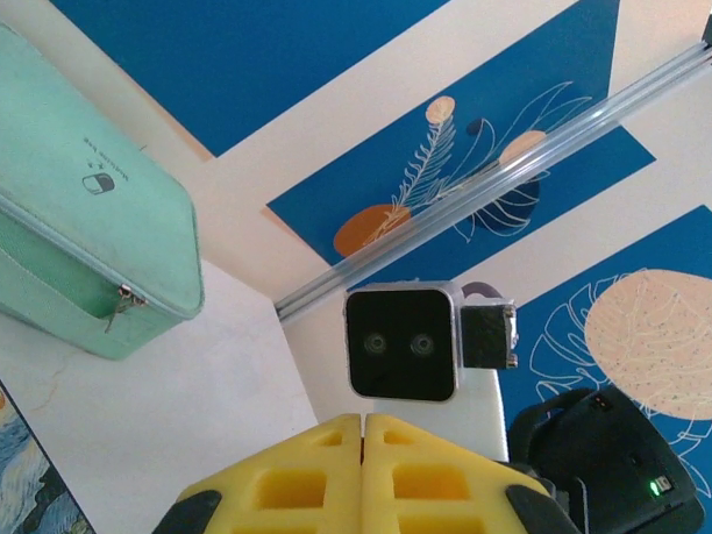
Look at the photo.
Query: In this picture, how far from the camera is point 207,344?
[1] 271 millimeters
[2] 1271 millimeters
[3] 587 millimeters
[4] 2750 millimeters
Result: 3
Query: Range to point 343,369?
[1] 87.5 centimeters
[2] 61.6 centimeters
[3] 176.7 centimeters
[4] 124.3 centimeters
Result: 1
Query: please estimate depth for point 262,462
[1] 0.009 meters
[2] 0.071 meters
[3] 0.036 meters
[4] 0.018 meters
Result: 2
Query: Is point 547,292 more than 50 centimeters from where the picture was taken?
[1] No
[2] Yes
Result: 2
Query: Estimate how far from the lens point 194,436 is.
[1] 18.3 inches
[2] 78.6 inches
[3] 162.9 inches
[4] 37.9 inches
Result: 1
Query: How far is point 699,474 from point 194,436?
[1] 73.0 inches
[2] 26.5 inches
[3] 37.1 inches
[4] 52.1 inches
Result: 2
